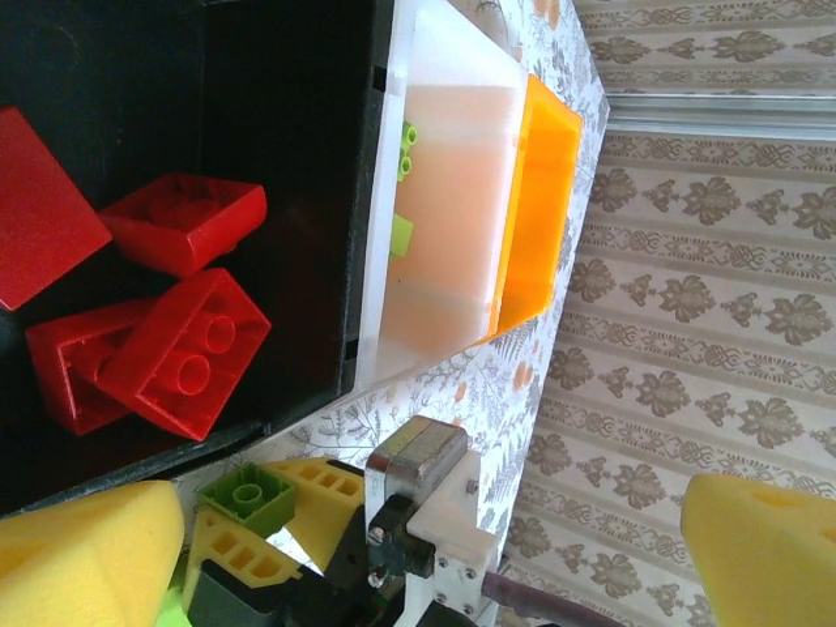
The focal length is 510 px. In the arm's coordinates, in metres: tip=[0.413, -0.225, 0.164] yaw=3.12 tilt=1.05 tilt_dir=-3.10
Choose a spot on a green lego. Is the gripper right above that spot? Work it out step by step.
Green lego: at (251, 495)
Spot straight below the gripper: (80, 358)
Gap right in the image ≈ 0.058 m
Gap up in the image ≈ -0.105 m
Image right, in the arm's axes = (cos(yaw), sin(yaw)) = (cos(3.12), sin(3.12)) = (-1.000, 0.022)
Image up, in the arm's axes = (-sin(yaw), cos(yaw)) = (-0.022, -1.000)
Move = gap right * image right + gap up * image up = 0.058 * (-1.000, 0.022) + (-0.105) * (-0.022, -1.000) = (-0.056, 0.106) m
Goal = tip + move = (0.413, -0.225) + (-0.056, 0.106) = (0.357, -0.119) m
Distance to move = sqrt((-0.056)^2 + 0.106^2) = 0.120 m
Lined up (within 0.02 m)? 0.120 >= 0.02, so no
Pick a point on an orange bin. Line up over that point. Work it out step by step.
Orange bin: at (550, 131)
Spot straight below the gripper: (80, 358)
Gap right in the image ≈ 0.304 m
Gap up in the image ≈ 0.047 m
Image right, in the arm's axes = (cos(yaw), sin(yaw)) = (cos(3.12), sin(3.12)) = (-1.000, 0.022)
Image up, in the arm's axes = (-sin(yaw), cos(yaw)) = (-0.022, -1.000)
Move = gap right * image right + gap up * image up = 0.304 * (-1.000, 0.022) + 0.047 * (-0.022, -1.000) = (-0.305, -0.040) m
Goal = tip + move = (0.413, -0.225) + (-0.305, -0.040) = (0.108, -0.265) m
Distance to move = sqrt((-0.305)^2 + (-0.040)^2) = 0.308 m
Lined up before moving (within 0.02 m)? 0.308 >= 0.02, so no
